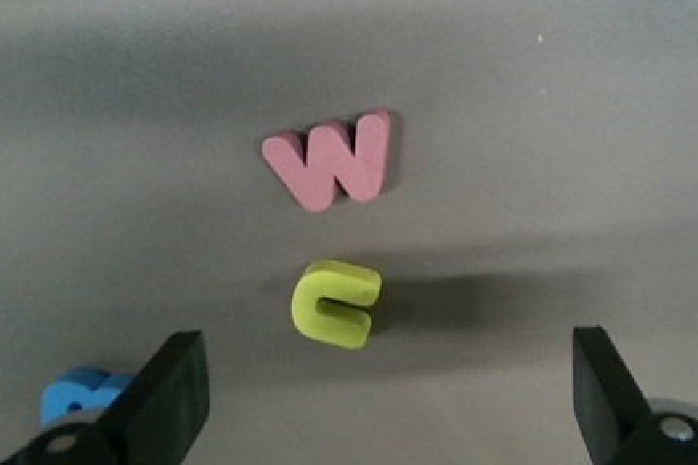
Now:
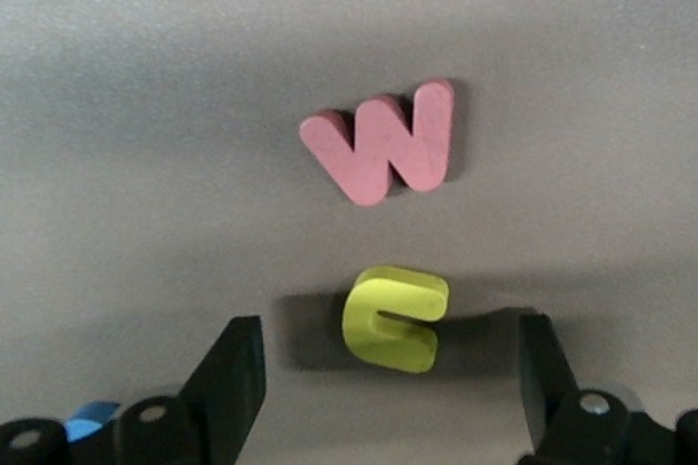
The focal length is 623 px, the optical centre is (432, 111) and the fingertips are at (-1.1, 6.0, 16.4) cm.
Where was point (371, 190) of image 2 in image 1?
[319, 198]
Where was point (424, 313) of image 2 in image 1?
[360, 300]
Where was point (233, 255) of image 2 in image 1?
[201, 246]
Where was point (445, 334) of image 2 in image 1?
[377, 313]
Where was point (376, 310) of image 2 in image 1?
[319, 296]
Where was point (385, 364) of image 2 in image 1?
[326, 340]
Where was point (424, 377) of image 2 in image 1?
[358, 350]
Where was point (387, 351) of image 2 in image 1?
[328, 330]
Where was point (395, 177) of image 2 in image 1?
[339, 189]
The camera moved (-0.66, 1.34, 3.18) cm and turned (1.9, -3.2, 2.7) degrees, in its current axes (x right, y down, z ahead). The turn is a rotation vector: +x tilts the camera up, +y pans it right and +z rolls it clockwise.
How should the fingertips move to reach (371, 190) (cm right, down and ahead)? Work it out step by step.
In image 1: (319, 198)
Lens distortion: small
With the camera's turn undone = (319, 198) rotated by (-1.9, 3.2, -2.7) degrees = (359, 223)
Disparity in y = 223 - 190 = 33 px
Pixels from centre = 223 - 111 = 112 px
Depth = (focal length × move down - pixels from centre × move ahead) / disparity = (623 × 1.34 - 112 × 3.18) / 33 = (834.82 - 356.16) / 33 = 478.66 / 33 = 14.5 cm
Right of the camera = (x - centre x) × depth / focal length = (371 - 432) × 14.5 / 623 = -1.4 cm
Down from the camera = (y - centre y) × depth / focal length = (190 - 111) × 14.5 / 623 = 1.8 cm
Offset = (right, down, depth) - fingertips = (-1.4, 1.8, 14.5) - (-1.1, 6.0, 16.4) = (-0.3, -4.2, -1.9) cm
Would the fingertips close on that exact spot? no
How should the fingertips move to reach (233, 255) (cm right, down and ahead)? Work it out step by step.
In image 1: (201, 246)
Lens distortion: small
With the camera's turn undone = (201, 246) rotated by (-1.9, 3.2, -2.7) degrees = (245, 275)
Disparity in y = 275 - 255 = 20 px
Pixels from centre = 275 - 111 = 164 px
Depth = (focal length × move down - pixels from centre × move ahead) / disparity = (623 × 1.34 - 164 × 3.18) / 20 = (834.82 - 521.52) / 20 = 313.3 / 20 = 15.7 cm
Right of the camera = (x - centre x) × depth / focal length = (233 - 432) × 15.7 / 623 = -5.0 cm
Down from the camera = (y - centre y) × depth / focal length = (255 - 111) × 15.7 / 623 = 3.6 cm
Offset = (right, down, depth) - fingertips = (-5.0, 3.6, 15.7) - (-1.1, 6.0, 16.4) = (-3.9, -2.4, -0.7) cm
Would the fingertips close on that exact spot? no
